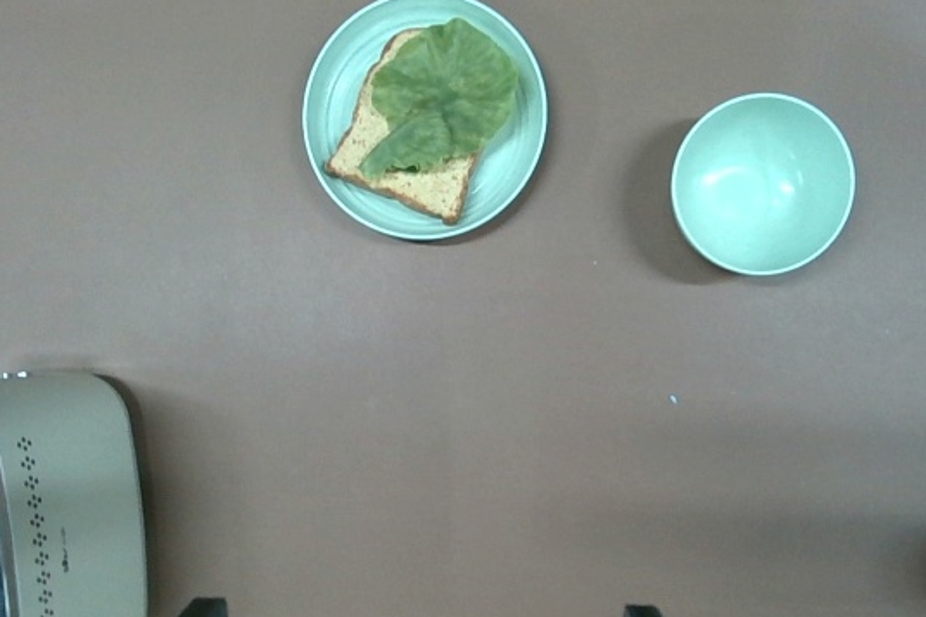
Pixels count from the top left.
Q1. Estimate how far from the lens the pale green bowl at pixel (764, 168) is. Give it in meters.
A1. Maybe 0.540 meters.

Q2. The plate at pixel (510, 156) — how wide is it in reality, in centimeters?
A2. Approximately 20.1 centimeters.

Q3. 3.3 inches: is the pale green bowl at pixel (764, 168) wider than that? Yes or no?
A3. yes

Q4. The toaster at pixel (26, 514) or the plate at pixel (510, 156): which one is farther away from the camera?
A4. the plate

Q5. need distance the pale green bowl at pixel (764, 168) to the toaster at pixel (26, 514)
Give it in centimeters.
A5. Estimated: 60.8 centimeters.

